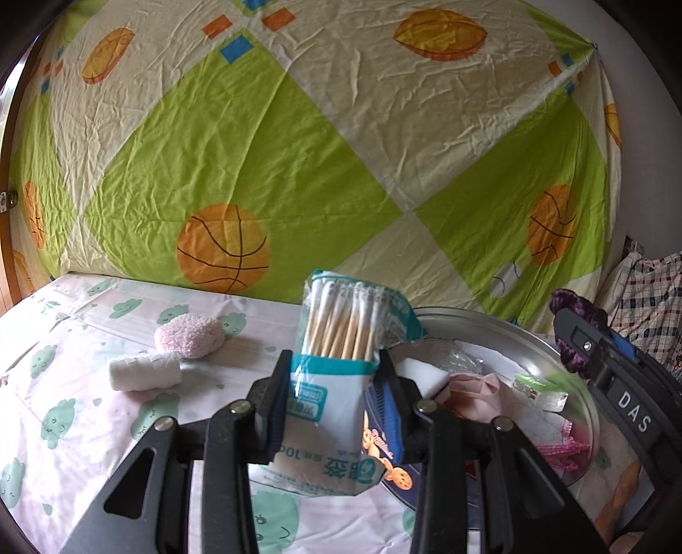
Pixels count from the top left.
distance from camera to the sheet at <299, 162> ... 29.0 centimeters.
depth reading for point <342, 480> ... 8.2 centimeters.
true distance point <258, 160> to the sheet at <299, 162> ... 5.2 centimeters.
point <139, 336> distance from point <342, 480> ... 31.4 centimeters.
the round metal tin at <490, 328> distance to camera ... 31.6 centimeters.
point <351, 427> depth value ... 8.9 centimeters.
